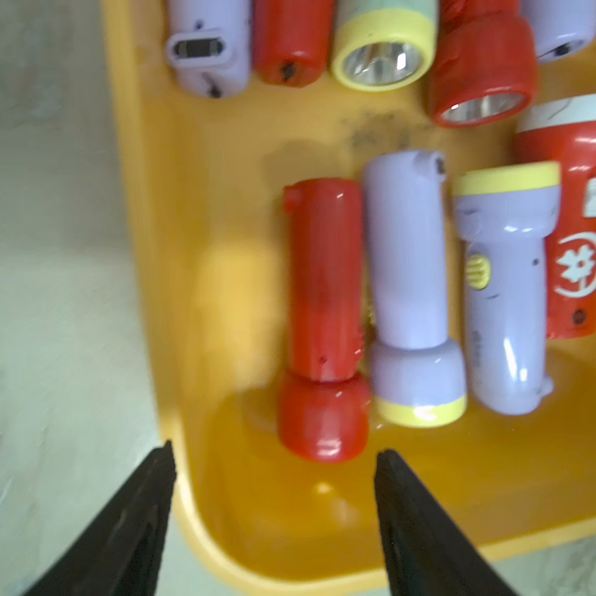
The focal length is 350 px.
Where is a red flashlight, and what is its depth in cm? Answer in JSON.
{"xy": [323, 386], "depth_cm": 16.7}
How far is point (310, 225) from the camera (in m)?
0.164
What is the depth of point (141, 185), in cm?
11.2
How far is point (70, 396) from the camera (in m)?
0.181
